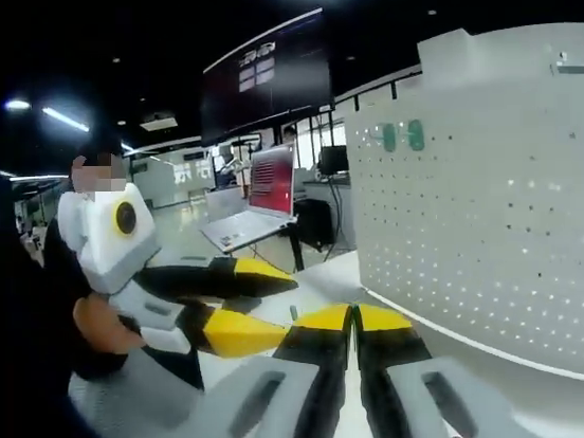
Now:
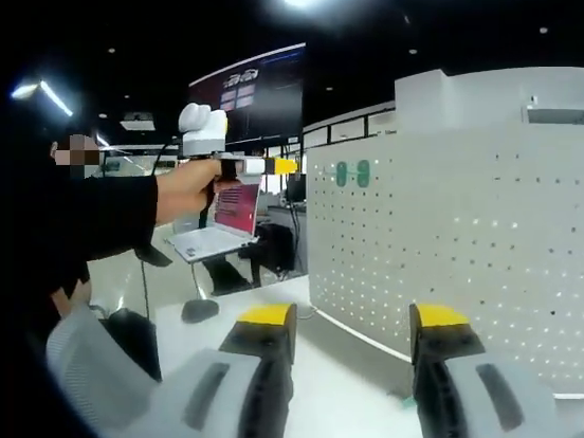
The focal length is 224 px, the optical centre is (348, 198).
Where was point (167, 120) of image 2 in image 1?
[188, 113]
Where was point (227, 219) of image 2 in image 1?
[263, 201]
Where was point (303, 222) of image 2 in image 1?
[345, 195]
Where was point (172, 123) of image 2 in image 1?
[194, 115]
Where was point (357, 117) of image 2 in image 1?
[383, 84]
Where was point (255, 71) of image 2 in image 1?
[272, 44]
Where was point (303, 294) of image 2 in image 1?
[352, 275]
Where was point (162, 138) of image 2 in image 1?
[186, 131]
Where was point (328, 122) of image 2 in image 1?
[355, 91]
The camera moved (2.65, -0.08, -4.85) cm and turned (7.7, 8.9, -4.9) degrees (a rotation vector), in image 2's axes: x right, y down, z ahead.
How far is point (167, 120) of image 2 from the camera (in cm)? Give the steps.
Match in image 1: (188, 113)
Lens distortion: too large to triangulate
Depth ~ 350.5 cm
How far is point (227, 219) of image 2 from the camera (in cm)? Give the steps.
Match in image 1: (263, 201)
Lens distortion: too large to triangulate
Depth ~ 79.2 cm
